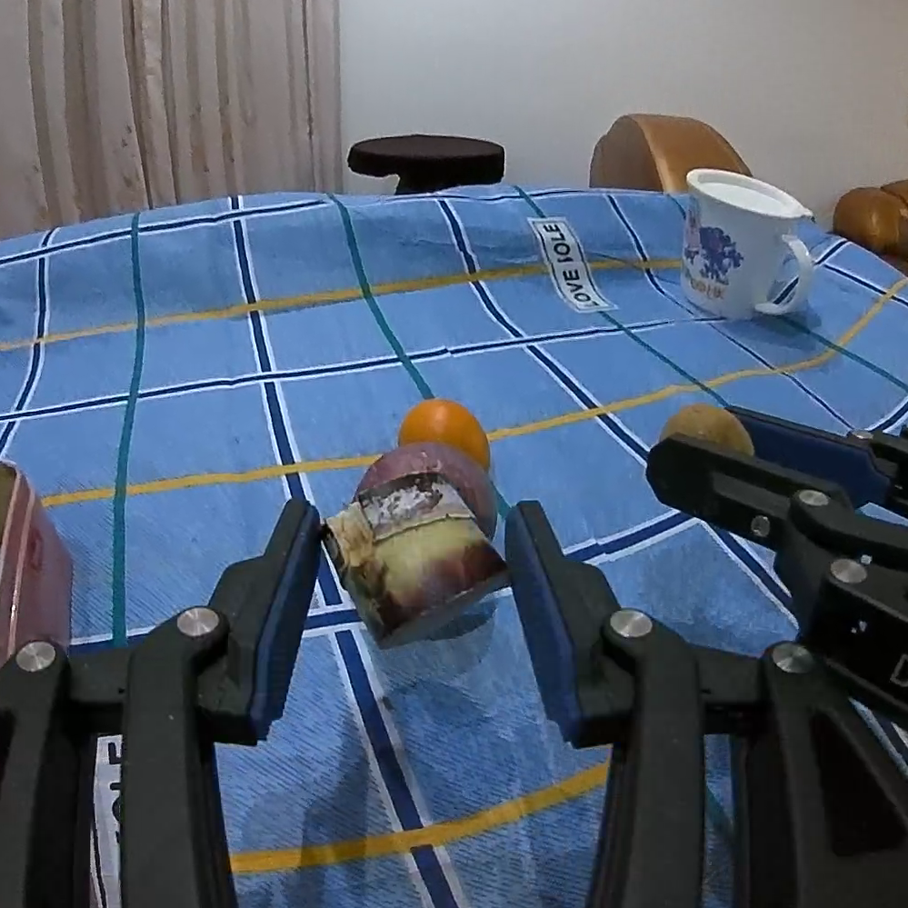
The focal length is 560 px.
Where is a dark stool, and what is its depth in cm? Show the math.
Location: (426, 160)
Opposite edges: (350, 170), (504, 155)
Apparent size = sqrt((504 - 350)^2 + (170 - 155)^2) = 155 px
True size ≈ 58.7 cm
Depth = focal length * true size / apparent size = 560 * 58.7 / 155 = 212.1 cm
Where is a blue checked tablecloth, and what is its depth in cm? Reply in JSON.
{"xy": [185, 346], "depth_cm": 32.7}
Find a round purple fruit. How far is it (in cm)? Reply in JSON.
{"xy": [474, 479], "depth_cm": 17.2}
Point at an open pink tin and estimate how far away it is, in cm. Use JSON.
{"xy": [26, 564], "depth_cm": 14.1}
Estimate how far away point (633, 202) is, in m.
0.45
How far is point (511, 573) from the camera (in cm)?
11.0
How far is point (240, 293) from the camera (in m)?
0.36
